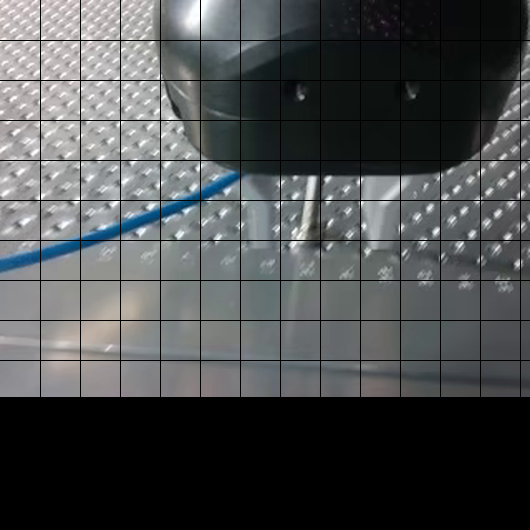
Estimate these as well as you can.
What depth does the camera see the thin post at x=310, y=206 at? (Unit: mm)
255 mm
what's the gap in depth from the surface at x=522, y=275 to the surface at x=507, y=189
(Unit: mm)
56 mm
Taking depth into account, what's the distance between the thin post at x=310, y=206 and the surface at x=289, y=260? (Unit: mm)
30 mm
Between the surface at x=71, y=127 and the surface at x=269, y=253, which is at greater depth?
The surface at x=71, y=127
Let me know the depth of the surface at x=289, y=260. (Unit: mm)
255 mm
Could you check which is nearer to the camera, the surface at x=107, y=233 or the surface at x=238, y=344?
The surface at x=238, y=344
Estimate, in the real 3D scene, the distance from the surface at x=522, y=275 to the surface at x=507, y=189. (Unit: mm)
74 mm
